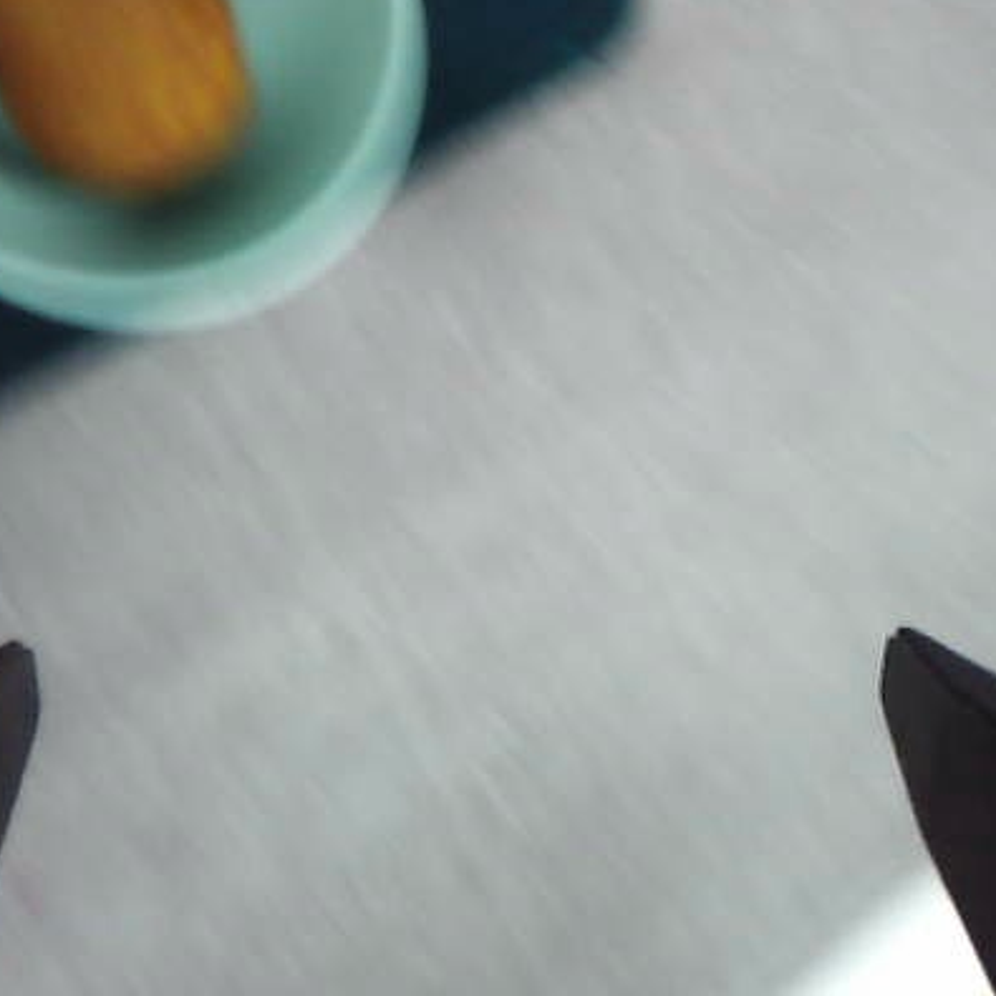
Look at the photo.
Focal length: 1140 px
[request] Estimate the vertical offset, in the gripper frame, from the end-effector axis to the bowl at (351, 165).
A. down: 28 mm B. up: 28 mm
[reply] B
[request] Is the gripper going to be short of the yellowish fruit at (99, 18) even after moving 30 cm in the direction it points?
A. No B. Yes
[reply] A
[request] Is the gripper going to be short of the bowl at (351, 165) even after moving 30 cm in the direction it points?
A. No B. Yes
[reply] A
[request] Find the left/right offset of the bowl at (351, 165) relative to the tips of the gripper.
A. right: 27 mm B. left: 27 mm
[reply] B
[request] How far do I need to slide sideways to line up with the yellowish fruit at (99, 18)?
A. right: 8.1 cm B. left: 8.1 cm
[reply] B
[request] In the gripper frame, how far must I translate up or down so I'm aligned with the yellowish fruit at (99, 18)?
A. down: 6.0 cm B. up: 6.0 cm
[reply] B
